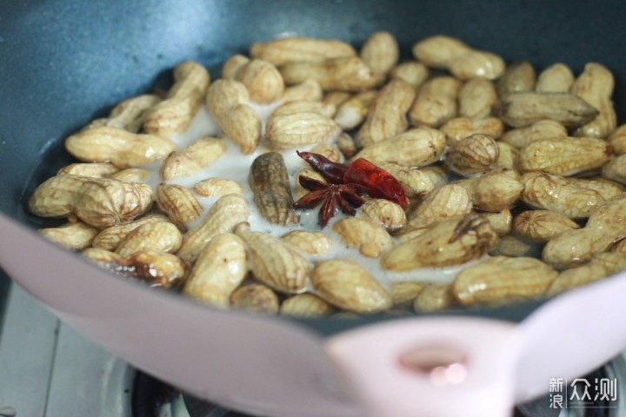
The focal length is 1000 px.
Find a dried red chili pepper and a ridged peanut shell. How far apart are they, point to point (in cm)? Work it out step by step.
Dried red chili pepper: pixel (346, 186), depth ≈ 35.0 cm
Ridged peanut shell: pixel (443, 245), depth ≈ 31.3 cm
Difference across the image ≈ 3.5 cm
Depth difference = 35.0 - 31.3 = 3.7 cm
Distance = √(difference across the image² + depth difference²) = √(3.5² + 3.7²) = 5.1 cm
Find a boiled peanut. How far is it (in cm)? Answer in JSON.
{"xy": [90, 200], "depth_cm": 33.7}
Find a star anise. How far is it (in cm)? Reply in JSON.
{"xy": [329, 198], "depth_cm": 34.5}
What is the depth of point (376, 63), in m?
0.426
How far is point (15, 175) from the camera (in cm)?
35.8
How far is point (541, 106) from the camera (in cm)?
38.5
